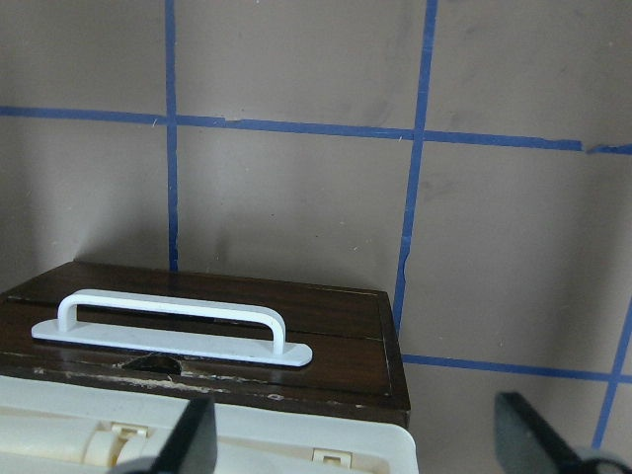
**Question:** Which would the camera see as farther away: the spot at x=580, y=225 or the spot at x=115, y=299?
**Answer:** the spot at x=580, y=225

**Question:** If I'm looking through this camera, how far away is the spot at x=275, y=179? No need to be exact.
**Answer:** 46 centimetres

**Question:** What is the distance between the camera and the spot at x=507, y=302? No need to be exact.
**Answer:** 48 centimetres

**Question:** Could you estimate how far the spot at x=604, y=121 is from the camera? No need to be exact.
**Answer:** 43 centimetres

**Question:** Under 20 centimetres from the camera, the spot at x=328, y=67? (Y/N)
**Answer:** N

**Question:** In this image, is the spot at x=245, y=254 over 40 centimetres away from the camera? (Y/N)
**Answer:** Y

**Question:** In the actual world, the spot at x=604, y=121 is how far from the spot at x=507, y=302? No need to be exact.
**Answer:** 20 centimetres

